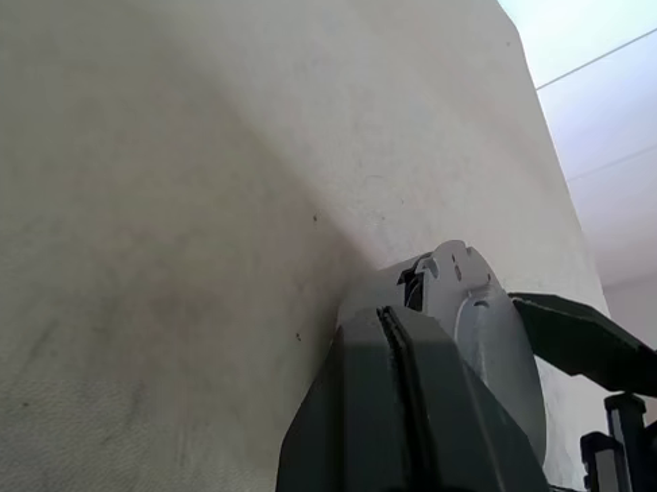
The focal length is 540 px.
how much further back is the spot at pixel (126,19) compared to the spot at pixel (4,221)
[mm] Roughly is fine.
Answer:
Roughly 48 mm.
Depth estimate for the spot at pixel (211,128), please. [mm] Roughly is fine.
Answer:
It's about 161 mm away.
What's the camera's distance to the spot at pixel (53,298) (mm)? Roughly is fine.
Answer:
Its depth is about 103 mm.
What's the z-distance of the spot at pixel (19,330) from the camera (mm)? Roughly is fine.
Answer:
95 mm.
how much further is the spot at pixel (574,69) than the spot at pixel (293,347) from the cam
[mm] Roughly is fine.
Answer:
The spot at pixel (574,69) is farther by 637 mm.
